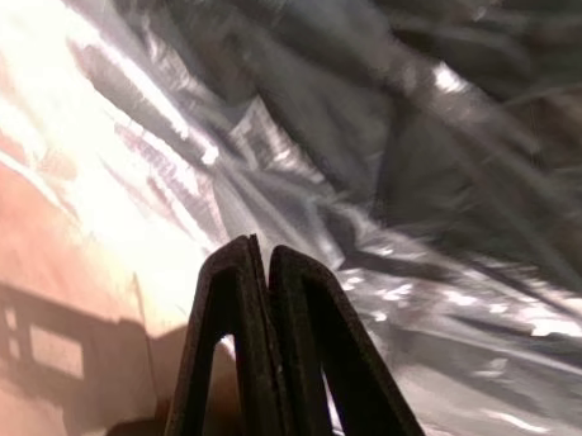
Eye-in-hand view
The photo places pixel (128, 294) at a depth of 69.1 cm.
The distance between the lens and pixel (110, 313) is 72.1 cm.
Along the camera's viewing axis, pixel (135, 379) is 76.5 cm out.
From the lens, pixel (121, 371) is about 76.8 cm away.
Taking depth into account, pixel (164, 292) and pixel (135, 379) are 13.8 cm apart.
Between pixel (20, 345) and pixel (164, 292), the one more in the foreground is pixel (164, 292).
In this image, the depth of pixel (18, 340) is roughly 82.5 cm.
